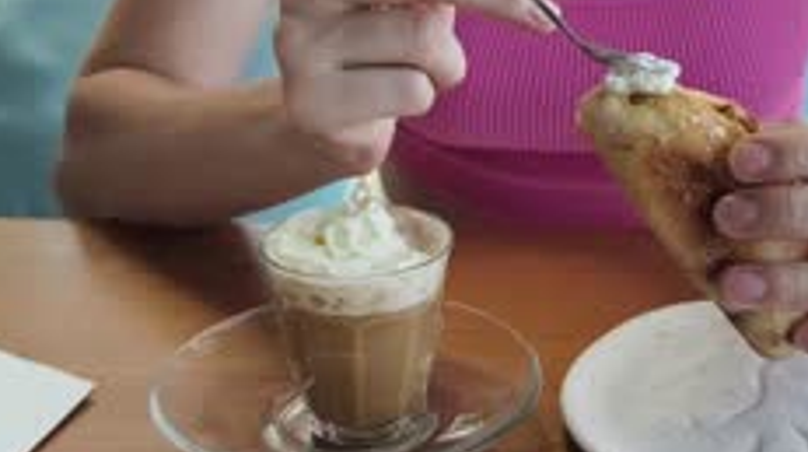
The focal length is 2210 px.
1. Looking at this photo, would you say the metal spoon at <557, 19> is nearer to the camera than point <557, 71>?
yes
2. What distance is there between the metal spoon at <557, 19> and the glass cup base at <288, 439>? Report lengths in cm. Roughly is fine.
18 centimetres
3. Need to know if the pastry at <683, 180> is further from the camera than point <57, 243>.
no
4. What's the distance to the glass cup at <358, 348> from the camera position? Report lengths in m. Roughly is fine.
0.77 metres
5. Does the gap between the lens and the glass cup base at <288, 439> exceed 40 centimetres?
yes
